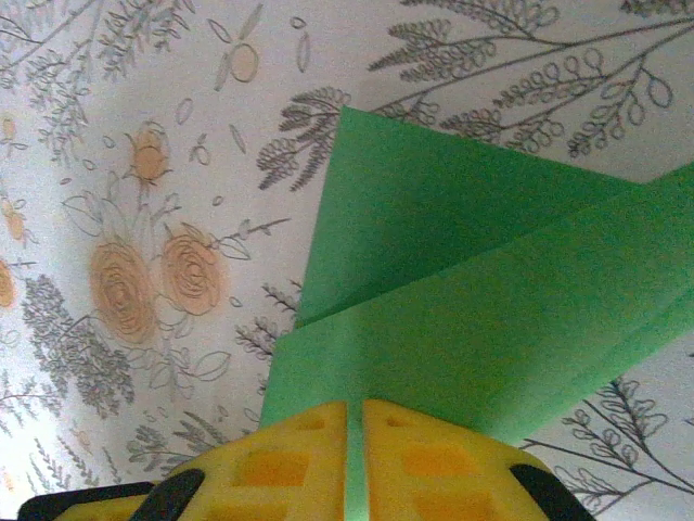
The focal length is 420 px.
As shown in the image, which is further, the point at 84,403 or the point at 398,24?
the point at 84,403

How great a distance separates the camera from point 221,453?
6.8cm

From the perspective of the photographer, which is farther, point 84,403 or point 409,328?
point 84,403

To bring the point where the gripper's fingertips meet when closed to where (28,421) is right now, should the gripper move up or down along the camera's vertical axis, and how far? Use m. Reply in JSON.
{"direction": "down", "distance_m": 0.052}

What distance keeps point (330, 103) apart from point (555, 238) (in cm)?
5.6

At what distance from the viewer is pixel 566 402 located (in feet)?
0.272

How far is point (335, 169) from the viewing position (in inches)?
3.88

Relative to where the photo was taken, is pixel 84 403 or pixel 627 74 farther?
pixel 84 403

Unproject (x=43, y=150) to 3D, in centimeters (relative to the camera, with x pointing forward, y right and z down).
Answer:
(16.4, -12.0, -4.3)

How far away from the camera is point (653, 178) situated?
69 mm

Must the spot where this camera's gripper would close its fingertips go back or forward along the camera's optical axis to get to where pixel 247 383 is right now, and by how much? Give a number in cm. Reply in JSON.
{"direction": "forward", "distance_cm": 3.7}

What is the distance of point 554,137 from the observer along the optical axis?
7.5cm

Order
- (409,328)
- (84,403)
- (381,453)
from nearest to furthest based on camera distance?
(381,453)
(409,328)
(84,403)

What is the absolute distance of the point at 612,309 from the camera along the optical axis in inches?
2.94

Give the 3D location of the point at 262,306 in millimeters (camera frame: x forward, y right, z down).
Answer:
(120, -25, 13)

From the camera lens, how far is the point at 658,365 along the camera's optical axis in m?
0.074

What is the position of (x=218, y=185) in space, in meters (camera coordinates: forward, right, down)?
(0.120, -0.037, -0.021)

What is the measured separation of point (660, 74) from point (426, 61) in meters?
0.040

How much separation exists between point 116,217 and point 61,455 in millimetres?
149

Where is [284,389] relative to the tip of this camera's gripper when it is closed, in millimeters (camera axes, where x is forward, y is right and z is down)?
(27, -20, 1)

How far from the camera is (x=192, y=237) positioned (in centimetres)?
12.9

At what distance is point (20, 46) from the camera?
15.7 cm

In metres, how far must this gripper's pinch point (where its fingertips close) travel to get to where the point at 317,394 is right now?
0.021

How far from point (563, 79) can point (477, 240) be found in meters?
0.032

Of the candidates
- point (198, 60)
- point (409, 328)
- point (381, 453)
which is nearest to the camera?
point (381, 453)

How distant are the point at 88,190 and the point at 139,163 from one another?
3.4 centimetres

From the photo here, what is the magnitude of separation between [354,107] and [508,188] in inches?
1.49
